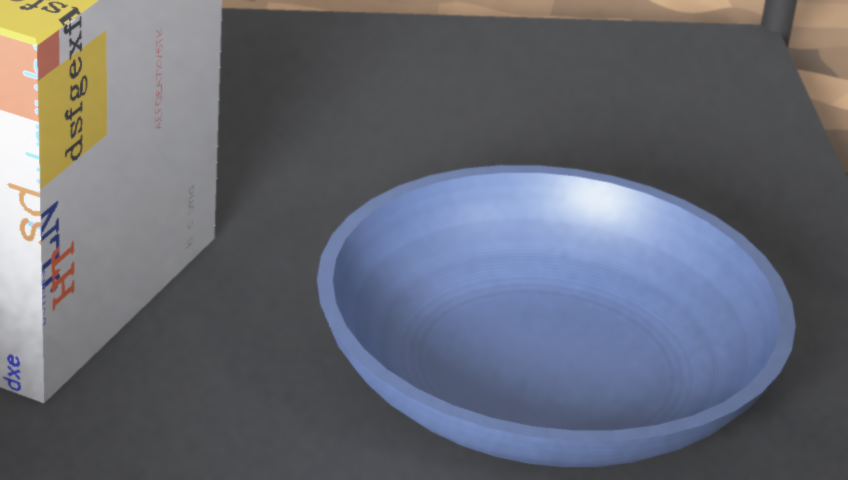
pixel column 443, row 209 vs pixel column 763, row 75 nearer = pixel column 443, row 209
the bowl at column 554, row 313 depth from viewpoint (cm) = 44.6
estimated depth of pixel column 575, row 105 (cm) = 52.6
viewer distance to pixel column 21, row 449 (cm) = 40.3
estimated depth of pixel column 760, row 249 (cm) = 48.0
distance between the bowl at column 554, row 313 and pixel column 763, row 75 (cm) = 12.9
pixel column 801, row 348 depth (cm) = 44.9
